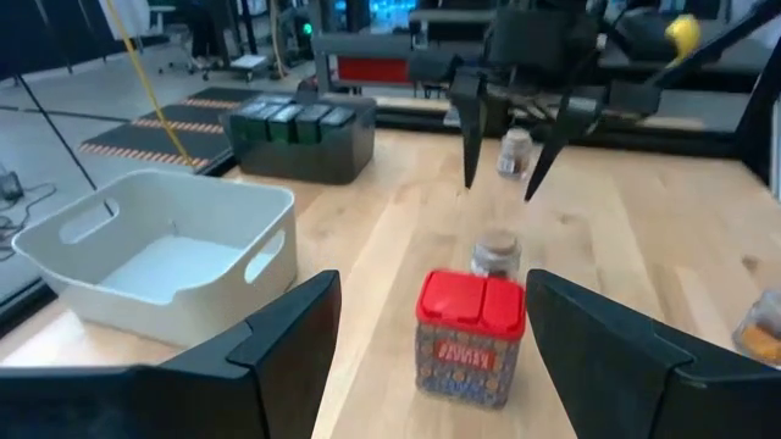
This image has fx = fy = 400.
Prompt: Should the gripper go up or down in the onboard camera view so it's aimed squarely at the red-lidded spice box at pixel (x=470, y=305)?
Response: down

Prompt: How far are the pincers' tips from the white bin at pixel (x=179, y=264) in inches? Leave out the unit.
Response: 14.6

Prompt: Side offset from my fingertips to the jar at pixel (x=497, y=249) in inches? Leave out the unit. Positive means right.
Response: 2.9

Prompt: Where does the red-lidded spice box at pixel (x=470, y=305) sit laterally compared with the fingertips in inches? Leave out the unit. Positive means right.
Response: 1.4

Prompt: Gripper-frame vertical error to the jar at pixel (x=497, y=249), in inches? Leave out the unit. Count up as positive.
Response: -2.9

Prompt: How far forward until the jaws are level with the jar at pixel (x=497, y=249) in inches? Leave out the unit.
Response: 7.9

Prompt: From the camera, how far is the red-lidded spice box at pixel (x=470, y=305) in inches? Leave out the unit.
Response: 9.5

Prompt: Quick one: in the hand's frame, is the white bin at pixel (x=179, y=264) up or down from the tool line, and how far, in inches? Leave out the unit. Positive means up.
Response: -4.7

